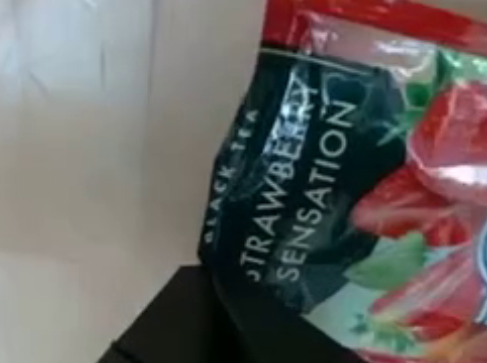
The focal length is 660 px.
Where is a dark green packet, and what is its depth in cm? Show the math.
Position in the image: (306, 156)
Edge pixels: (220, 150), (358, 197)
Apparent size = √((358 - 220)² + (197 - 150)²) = 146 px
Real size ≈ 2.3 cm
Distance from the camera = focal length · real size / apparent size = 660 · 2.3 / 146 = 10.4 cm
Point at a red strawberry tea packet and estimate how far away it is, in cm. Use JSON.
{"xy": [437, 148], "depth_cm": 10.2}
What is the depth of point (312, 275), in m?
0.11
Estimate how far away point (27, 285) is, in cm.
13.3
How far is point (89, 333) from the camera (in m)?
0.13
